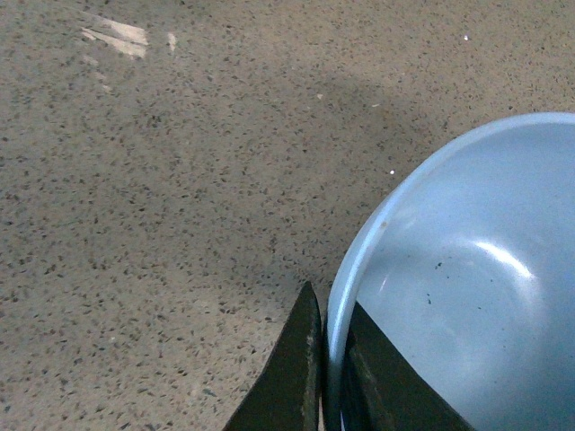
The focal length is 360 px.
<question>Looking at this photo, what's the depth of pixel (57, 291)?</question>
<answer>approx. 15.8 cm</answer>
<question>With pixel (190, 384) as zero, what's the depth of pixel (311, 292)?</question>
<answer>approx. -6.8 cm</answer>
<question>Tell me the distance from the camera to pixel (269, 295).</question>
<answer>approx. 17.7 cm</answer>
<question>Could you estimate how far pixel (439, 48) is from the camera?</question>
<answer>approx. 23.3 cm</answer>
